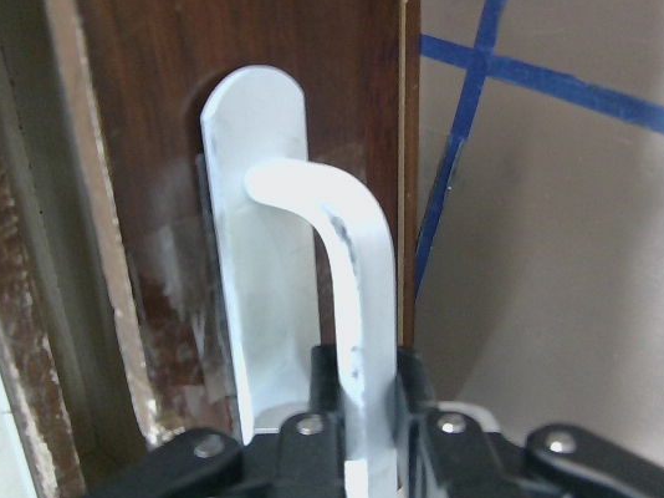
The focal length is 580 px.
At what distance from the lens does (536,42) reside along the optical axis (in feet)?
0.780

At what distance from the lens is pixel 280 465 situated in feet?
0.313

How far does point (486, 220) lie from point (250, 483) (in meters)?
0.207

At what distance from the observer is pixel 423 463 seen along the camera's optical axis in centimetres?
11.0

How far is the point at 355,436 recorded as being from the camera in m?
0.135

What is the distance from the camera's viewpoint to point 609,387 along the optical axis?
0.270 m

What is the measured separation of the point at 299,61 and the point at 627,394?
216 millimetres

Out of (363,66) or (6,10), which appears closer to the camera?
(6,10)

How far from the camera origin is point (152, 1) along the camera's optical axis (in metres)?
0.116

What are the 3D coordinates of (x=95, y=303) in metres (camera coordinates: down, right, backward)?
(0.016, -0.069, -0.169)

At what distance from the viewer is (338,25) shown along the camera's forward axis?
0.161 metres

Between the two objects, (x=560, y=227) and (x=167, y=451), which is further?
(x=560, y=227)

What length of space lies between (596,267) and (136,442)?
197mm

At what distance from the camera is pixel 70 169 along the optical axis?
15.2 cm

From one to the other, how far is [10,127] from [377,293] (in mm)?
101

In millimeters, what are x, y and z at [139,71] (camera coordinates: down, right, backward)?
(-36, -39, -117)

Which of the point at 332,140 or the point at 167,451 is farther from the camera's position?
the point at 332,140

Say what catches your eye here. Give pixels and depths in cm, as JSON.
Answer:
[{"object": "handle", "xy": [357, 262], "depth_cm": 12.3}]
